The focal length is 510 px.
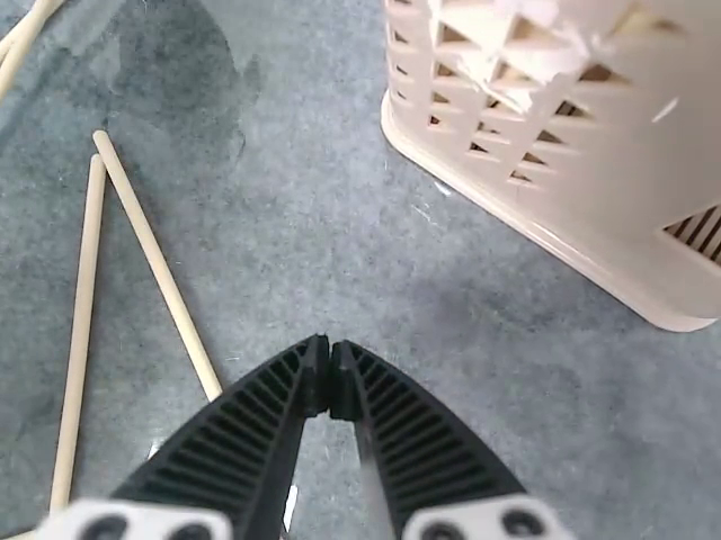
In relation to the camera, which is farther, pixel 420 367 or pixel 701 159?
pixel 420 367

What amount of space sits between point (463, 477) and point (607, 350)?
11.9cm

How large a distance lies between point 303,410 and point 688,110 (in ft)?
0.312

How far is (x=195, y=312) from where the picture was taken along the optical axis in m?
0.191

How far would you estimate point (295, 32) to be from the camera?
0.674 feet

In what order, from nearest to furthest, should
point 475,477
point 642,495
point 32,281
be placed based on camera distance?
point 475,477 < point 642,495 < point 32,281

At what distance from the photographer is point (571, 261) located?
0.602ft

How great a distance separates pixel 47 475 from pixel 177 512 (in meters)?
0.149

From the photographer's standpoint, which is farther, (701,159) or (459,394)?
(459,394)

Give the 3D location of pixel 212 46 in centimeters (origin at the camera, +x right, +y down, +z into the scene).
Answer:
(-6.4, -9.1, 20.6)

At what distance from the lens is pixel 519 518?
76mm

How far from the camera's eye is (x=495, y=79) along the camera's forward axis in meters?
0.117

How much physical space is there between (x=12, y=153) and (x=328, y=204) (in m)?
0.129

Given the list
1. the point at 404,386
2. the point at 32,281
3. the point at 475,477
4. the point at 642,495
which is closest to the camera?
the point at 475,477

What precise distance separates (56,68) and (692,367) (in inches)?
10.63

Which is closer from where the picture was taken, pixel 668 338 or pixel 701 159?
pixel 701 159

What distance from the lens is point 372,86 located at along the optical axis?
20.1 cm

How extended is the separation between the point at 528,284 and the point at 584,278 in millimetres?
20

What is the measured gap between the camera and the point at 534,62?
0.102 meters

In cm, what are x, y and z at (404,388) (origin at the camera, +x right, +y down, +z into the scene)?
(0.7, 2.6, 11.1)

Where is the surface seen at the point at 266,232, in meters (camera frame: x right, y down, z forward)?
(-0.040, -0.015, 0.194)

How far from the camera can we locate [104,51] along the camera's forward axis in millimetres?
208

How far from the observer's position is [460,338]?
0.185 meters
